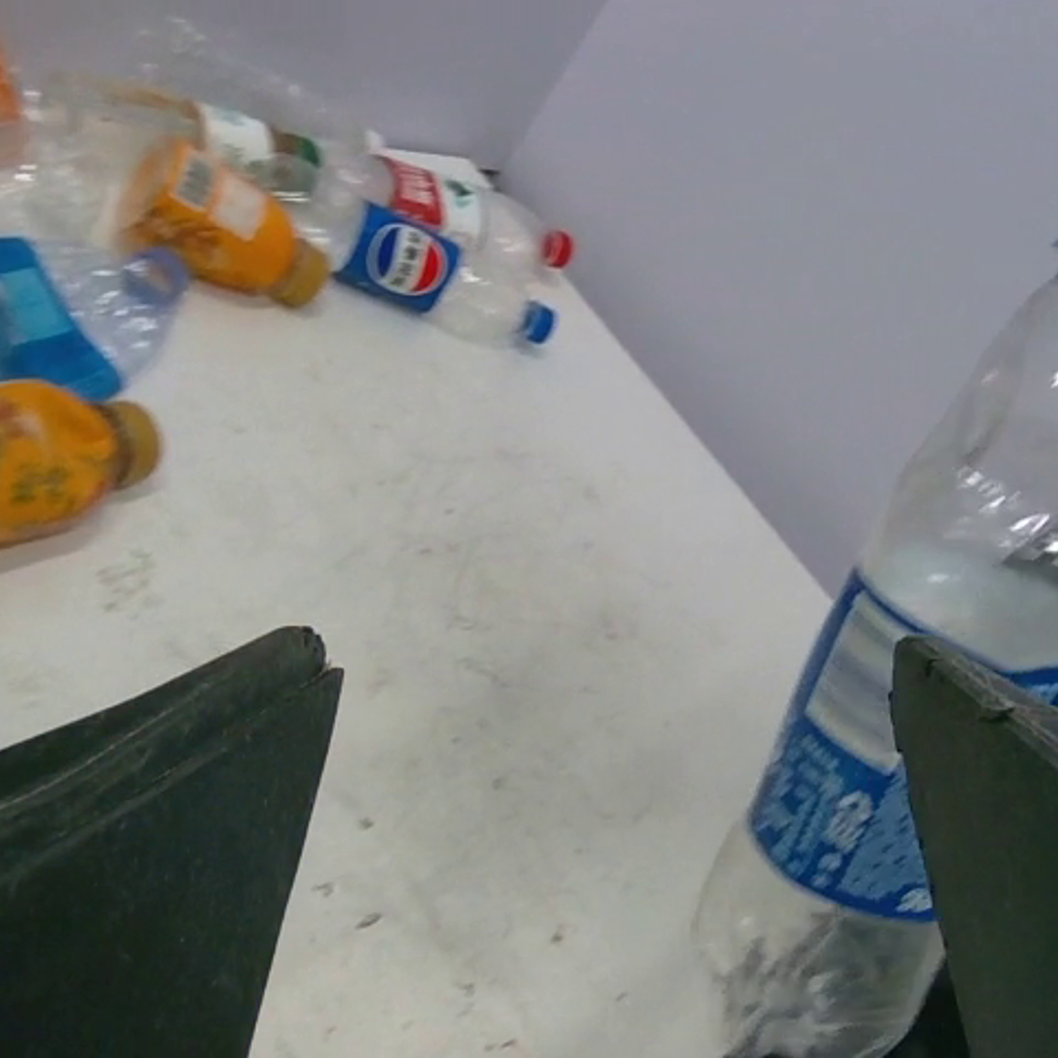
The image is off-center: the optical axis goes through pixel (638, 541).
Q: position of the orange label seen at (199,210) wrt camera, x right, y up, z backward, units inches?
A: (-9.8, 7.4, -21.3)
